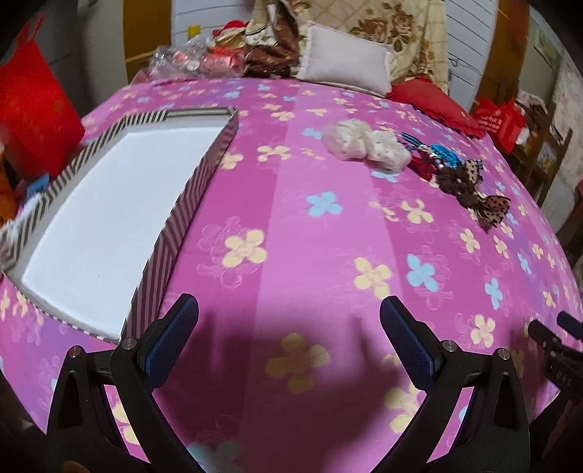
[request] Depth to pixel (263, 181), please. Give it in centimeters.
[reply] Approximately 23.6 centimeters.
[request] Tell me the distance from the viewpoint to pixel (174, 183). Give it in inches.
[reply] Approximately 8.7 inches.
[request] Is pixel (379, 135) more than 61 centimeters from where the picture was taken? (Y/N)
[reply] N.
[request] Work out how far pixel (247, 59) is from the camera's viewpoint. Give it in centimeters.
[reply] Approximately 68.5 centimeters.
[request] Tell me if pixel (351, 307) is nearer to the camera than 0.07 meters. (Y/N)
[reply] N.
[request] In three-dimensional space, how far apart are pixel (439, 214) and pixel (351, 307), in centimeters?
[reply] Approximately 18.6 centimeters.
